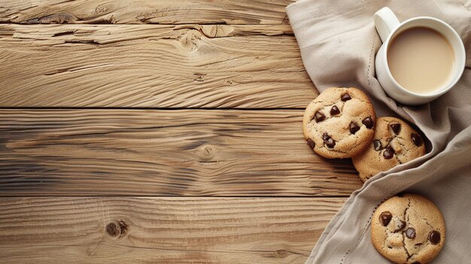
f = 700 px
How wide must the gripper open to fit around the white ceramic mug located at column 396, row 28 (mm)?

91 mm.

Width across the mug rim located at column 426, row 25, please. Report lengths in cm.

8.2 cm.

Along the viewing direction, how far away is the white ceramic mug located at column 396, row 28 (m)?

0.704 m.

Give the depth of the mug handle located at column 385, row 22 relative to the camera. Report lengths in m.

0.716 m.

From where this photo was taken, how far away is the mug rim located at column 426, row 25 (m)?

0.717 m.

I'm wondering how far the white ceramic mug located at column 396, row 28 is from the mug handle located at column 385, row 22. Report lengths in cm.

1.7 cm.

